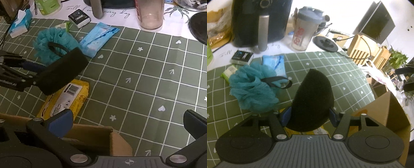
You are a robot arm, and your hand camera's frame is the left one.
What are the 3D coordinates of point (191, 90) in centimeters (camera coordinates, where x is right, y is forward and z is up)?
(19.7, 34.5, -1.6)

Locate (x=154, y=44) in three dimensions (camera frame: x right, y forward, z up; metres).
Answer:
(0.136, 0.432, 0.107)

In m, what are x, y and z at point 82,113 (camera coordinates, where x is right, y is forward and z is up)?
(-0.051, 0.389, -0.068)

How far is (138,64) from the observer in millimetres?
413

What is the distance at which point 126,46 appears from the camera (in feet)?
1.479

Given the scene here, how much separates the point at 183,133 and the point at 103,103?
188 millimetres

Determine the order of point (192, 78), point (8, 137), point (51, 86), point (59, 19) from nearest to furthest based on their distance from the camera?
point (8, 137) → point (51, 86) → point (192, 78) → point (59, 19)

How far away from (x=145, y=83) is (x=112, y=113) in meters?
0.102

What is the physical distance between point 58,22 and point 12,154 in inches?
23.65

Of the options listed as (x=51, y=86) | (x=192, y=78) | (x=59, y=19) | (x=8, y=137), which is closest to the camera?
(x=8, y=137)

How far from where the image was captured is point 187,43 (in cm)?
40.7

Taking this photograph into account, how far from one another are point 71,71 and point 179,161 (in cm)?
28.8

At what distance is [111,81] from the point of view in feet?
1.344

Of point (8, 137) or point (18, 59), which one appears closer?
point (8, 137)

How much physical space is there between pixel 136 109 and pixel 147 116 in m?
0.030

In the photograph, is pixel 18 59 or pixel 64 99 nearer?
pixel 18 59

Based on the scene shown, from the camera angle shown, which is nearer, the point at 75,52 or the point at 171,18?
the point at 75,52

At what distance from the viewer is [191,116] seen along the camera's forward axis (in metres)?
0.110

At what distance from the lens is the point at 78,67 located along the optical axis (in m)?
0.328

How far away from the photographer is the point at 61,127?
11.4cm

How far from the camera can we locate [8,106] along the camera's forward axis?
1.501 ft

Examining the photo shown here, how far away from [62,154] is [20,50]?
0.596 m

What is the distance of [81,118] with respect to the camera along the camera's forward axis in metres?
0.384
